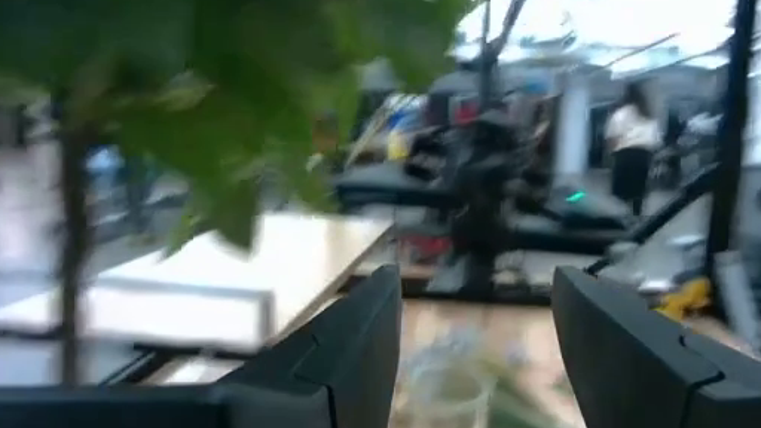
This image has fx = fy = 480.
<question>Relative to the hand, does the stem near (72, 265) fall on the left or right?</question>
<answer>Hmm, left.</answer>
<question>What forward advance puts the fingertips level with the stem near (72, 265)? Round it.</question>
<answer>3 centimetres ahead.</answer>
